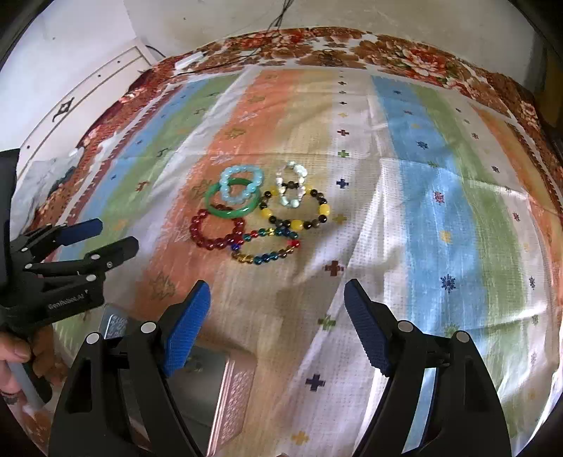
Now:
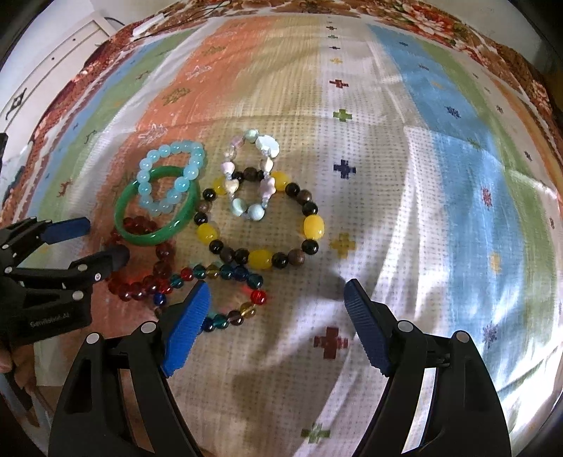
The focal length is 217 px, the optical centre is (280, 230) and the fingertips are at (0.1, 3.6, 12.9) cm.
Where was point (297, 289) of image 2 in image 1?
[316, 239]
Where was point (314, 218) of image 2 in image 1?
[325, 205]
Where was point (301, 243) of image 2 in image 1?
[318, 217]
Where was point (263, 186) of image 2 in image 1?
[298, 190]
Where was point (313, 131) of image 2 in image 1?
[325, 163]
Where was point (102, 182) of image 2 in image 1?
[184, 183]
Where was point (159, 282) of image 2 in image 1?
[236, 237]
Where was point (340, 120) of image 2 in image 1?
[341, 156]
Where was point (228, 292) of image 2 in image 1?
[278, 241]
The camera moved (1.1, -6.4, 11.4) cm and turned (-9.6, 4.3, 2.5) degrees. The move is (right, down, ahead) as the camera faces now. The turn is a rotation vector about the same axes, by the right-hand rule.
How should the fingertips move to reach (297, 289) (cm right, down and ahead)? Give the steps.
Same point in image 1: (316, 239)
Lens distortion: small
Without the rotation = (316, 239) rotated by (9.6, -4.3, -2.5) degrees = (299, 201)
Parallax in y = 201 - 289 = -88 px
Pixels from centre = 201 - 230 = -29 px
Depth = (focal length · move down - pixels from centre · move ahead) / parallax = (217 · (-6.4) - (-29) · 11.4) / (-88) = (-1388.8 - (-330.6)) / (-88) = -1058.2 / (-88) = 12.0 cm
Right of the camera = (x - centre x) · depth / focal length = (297 - 280) · 12.0 / 217 = 0.9 cm
Down from the camera = (y - centre y) · depth / focal length = (289 - 230) · 12.0 / 217 = 3.3 cm
From the fingertips = (right, down, depth) - fingertips = (0.9, 3.3, 12.0) - (0.1, 3.6, 12.9) = (0.8, -0.3, -0.9) cm
Between the fingers? yes
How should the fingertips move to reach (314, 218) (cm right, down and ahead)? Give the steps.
Same point in image 1: (325, 205)
Lens distortion: small
Without the rotation = (325, 205) rotated by (9.6, -4.3, -2.5) degrees = (308, 166)
Parallax in y = 166 - 218 = -52 px
Pixels from centre = 166 - 230 = -64 px
Depth = (focal length · move down - pixels from centre · move ahead) / parallax = (217 · (-6.4) - (-64) · 11.4) / (-52) = (-1388.8 - (-729.6)) / (-52) = -659.2 / (-52) = 12.7 cm
Right of the camera = (x - centre x) · depth / focal length = (314 - 280) · 12.7 / 217 = 2.0 cm
Down from the camera = (y - centre y) · depth / focal length = (218 - 230) · 12.7 / 217 = -0.7 cm
From the fingertips = (right, down, depth) - fingertips = (2.0, -0.7, 12.7) - (0.1, 3.6, 12.9) = (1.9, -4.3, -0.2) cm
Between the fingers? no
